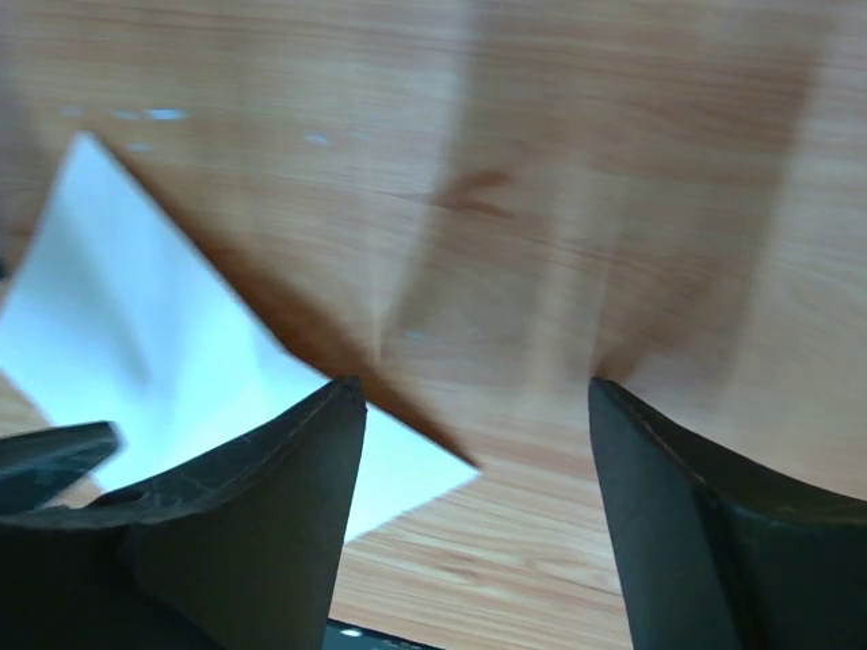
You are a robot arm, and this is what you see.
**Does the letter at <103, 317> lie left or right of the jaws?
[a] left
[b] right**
[a] left

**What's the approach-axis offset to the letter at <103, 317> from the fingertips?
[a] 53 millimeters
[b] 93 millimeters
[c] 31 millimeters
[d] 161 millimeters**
[c] 31 millimeters

